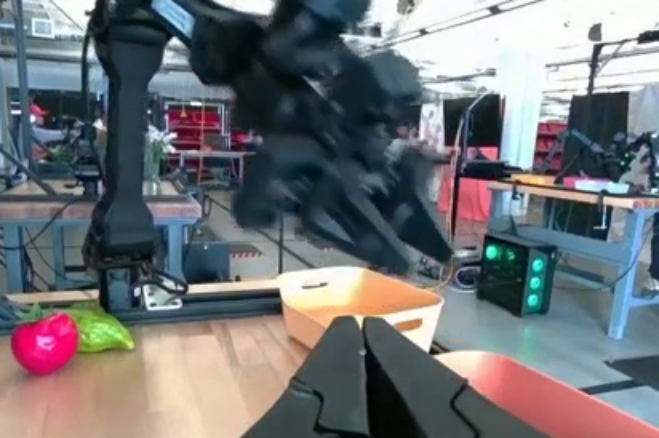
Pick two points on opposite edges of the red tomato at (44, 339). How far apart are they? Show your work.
Actual size ≈ 5.8 cm
Opposite edges: (38, 320), (54, 371)
Size in the image = √((54 − 38)² + (371 − 320)²) = 53 px
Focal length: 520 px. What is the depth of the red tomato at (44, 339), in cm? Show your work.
Depth = focal length × actual size ÷ size in the image = 520 × 5.8 ÷ 53 = 56.9 cm
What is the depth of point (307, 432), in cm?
6.2
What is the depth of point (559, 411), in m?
0.405
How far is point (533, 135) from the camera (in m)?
4.421
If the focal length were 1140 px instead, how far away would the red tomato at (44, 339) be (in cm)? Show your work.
Depth = focal length × actual size ÷ size in the image = 1140 × 5.8 ÷ 53 = 124.8 cm
